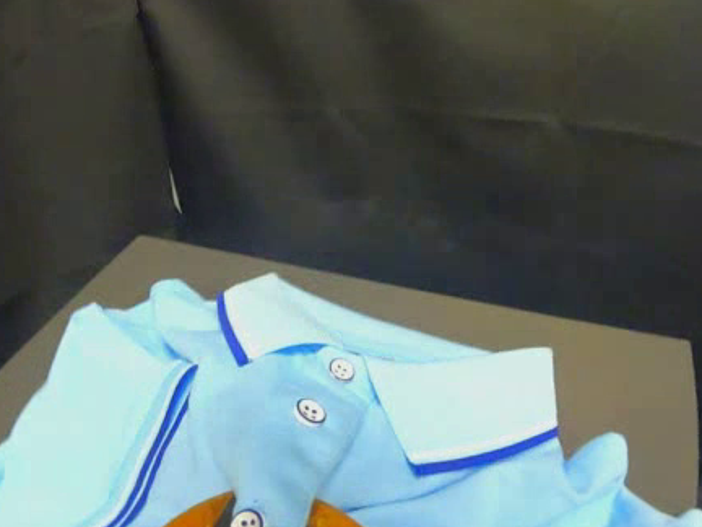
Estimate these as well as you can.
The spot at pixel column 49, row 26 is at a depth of 572 millimeters.
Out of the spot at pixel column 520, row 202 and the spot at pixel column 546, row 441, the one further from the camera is the spot at pixel column 520, row 202.
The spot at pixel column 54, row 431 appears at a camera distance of 212 millimeters.
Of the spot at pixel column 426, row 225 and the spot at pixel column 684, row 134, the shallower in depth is the spot at pixel column 684, row 134.
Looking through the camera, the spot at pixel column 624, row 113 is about 657 millimeters away.
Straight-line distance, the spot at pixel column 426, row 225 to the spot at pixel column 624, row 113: 382 millimeters.
